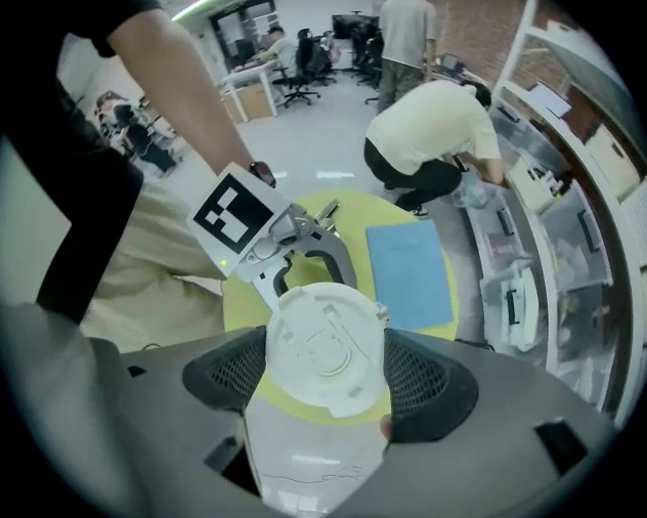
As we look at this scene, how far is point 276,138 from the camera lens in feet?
4.878

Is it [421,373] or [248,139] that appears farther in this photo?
[248,139]

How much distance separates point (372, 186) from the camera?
1178mm

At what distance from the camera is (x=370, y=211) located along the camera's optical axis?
13.19 inches

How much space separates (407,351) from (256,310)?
0.940 feet

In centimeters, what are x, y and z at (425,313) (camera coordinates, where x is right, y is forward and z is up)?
(19.6, 25.7, -10.7)

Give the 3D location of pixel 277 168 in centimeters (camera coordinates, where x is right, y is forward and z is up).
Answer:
(-44.2, 132.9, 87.3)

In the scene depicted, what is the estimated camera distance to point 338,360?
90 millimetres

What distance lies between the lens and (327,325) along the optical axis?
0.094m

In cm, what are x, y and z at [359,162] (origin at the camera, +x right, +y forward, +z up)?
(33.6, 126.6, 89.6)

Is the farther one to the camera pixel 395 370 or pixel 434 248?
pixel 434 248

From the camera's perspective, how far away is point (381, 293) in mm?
280

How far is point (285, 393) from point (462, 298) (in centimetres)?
121.3

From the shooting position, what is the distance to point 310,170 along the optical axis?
50.40 inches

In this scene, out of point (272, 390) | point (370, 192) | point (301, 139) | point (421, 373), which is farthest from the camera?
point (301, 139)

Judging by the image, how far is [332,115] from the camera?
155.4cm

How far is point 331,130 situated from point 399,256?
185.9 centimetres

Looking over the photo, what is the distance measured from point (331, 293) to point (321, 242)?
0.084 meters

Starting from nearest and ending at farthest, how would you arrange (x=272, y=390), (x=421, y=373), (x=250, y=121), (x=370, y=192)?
(x=421, y=373)
(x=272, y=390)
(x=370, y=192)
(x=250, y=121)

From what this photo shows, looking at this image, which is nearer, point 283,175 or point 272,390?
point 272,390

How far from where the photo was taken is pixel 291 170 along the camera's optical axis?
1.304 metres

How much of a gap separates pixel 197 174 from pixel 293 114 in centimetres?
151.2

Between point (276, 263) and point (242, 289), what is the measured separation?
0.194 meters
